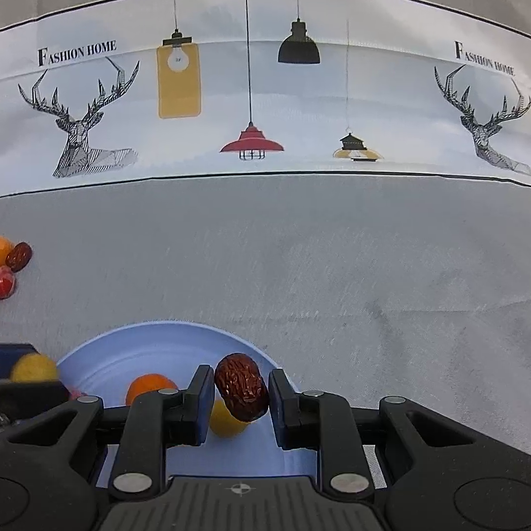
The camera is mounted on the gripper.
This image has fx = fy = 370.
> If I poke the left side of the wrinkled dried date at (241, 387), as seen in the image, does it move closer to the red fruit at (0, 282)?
No.
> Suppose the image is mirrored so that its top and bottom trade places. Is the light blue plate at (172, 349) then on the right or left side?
Left.
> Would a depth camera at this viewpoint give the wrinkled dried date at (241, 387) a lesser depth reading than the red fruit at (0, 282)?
Yes.
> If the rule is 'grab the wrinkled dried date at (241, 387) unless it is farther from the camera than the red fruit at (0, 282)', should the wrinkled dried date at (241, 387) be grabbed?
Yes.
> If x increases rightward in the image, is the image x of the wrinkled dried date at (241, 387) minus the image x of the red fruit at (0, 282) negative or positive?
Positive.
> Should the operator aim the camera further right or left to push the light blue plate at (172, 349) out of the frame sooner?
Right.
